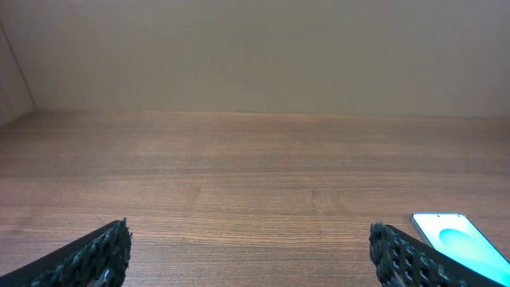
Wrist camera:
**Robot, how far are your fingertips from the phone at (452, 235), in cm? Digits only.**
32.3

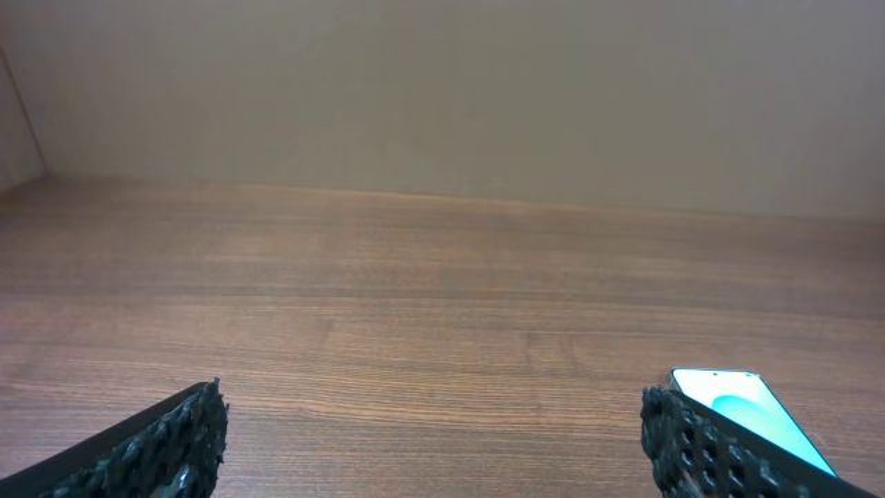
**Robot, how far are your fingertips from the phone at (733, 392), in cm? Digits only.**
32.5

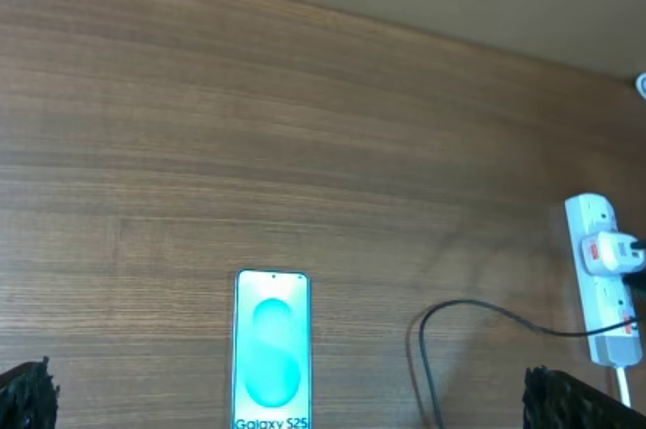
**Robot, how far are your fingertips from the phone at (273, 311), in cm? Digits only.**
37.2

